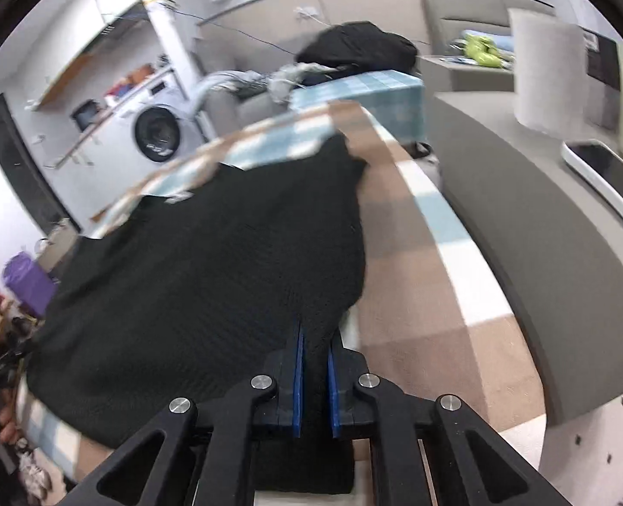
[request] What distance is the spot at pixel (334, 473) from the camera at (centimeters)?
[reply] That's 9cm.
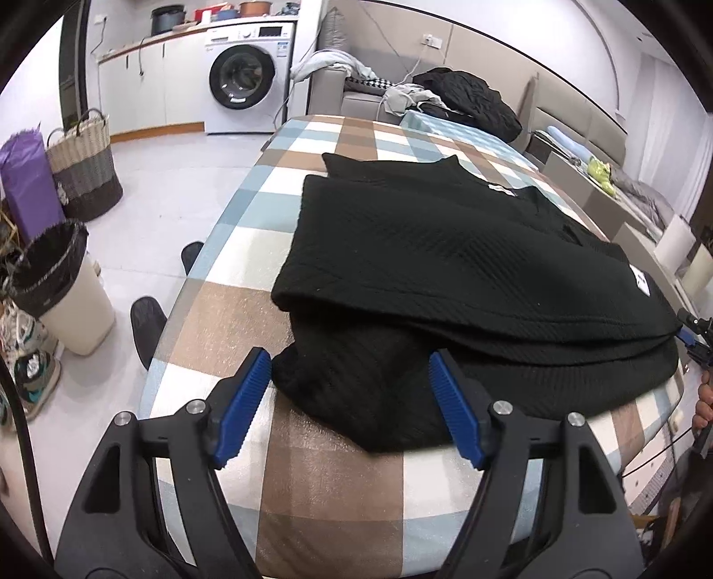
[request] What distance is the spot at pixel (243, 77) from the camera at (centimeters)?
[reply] That's 165cm.
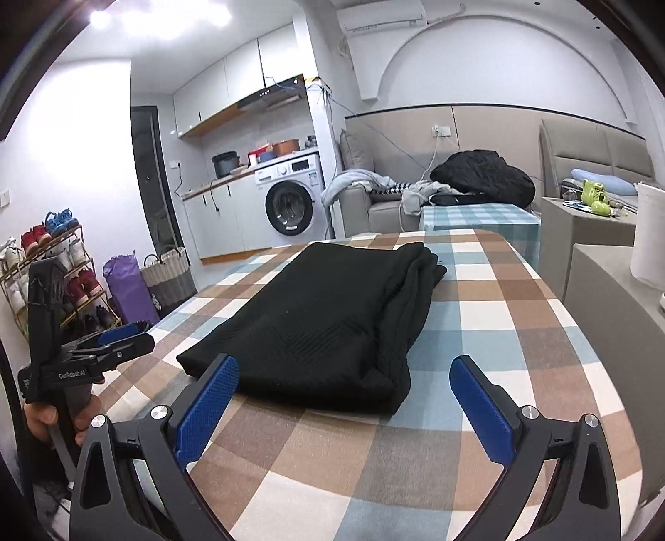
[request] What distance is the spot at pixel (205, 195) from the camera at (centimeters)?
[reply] That's 266cm.
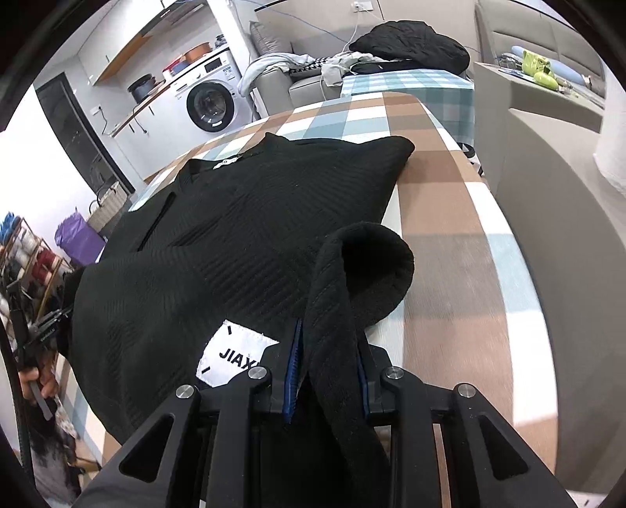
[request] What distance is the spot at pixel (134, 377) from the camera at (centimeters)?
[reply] That's 14cm.
